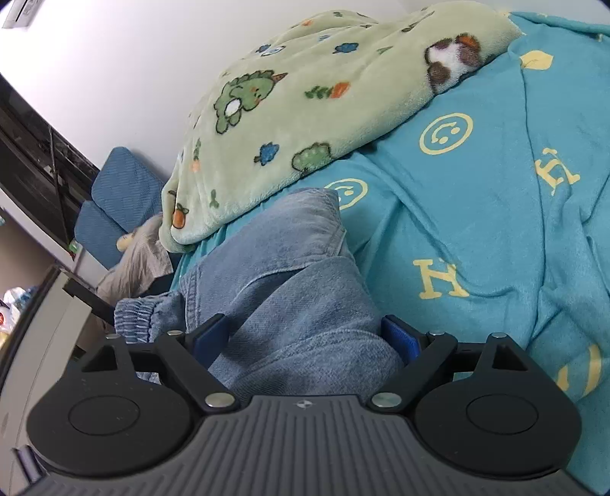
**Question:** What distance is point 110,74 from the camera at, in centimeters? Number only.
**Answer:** 82.8

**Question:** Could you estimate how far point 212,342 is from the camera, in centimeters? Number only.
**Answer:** 11.2

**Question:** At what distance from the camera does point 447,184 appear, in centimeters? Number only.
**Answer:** 23.8

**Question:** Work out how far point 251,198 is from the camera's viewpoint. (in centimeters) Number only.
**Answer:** 50.6

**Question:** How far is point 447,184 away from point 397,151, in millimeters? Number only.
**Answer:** 115

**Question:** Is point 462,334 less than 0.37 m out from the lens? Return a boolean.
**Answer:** true

